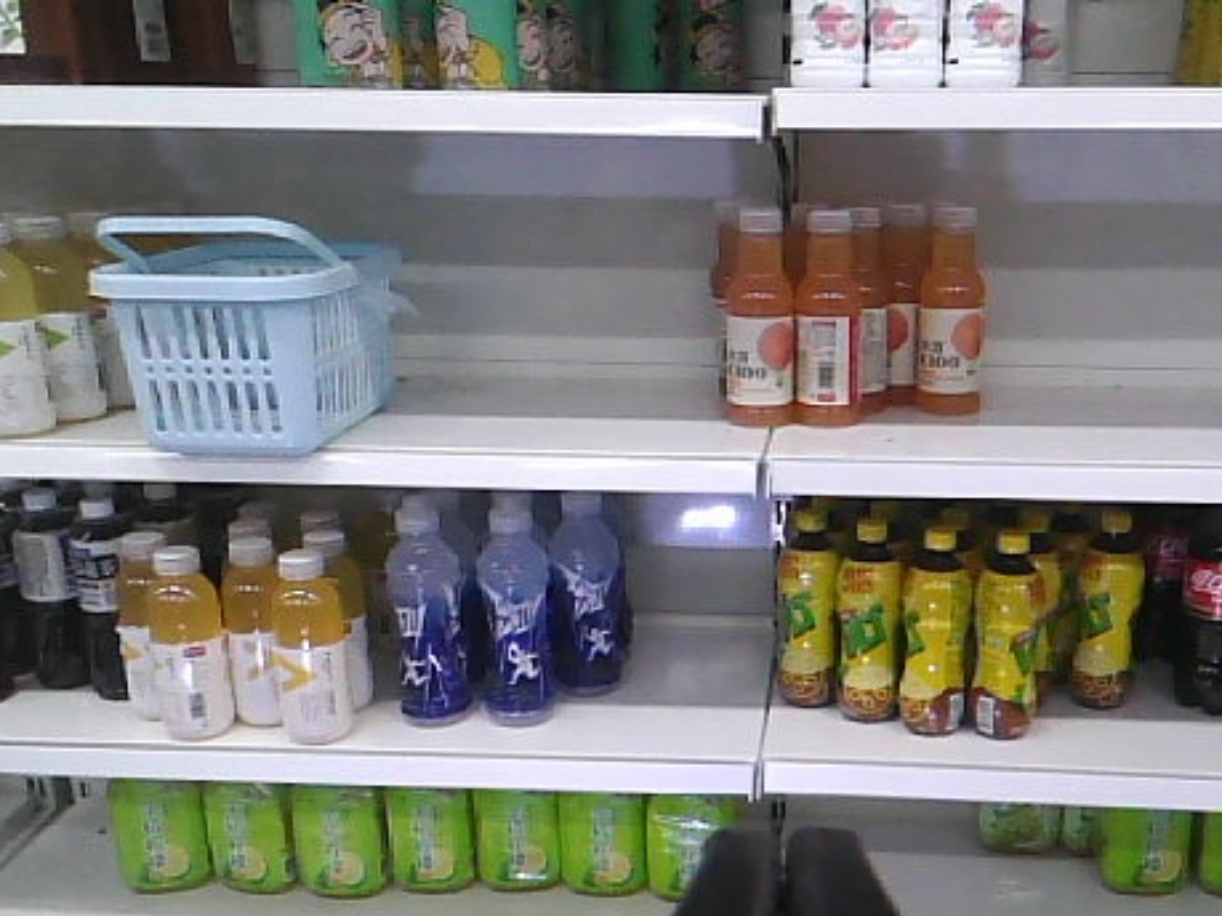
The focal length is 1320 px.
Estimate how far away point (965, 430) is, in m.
1.087
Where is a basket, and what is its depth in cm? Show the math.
Position in the image: (235, 350)
Opposite edges: (114, 334), (393, 340)
Size in the image = √((393 − 114)² + (340 − 334)²) = 279 px
True size ≈ 21.5 cm
Depth = focal length × true size / size in the image = 1320 × 21.5 / 279 = 101.7 cm
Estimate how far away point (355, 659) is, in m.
1.149
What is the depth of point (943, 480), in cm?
99.6
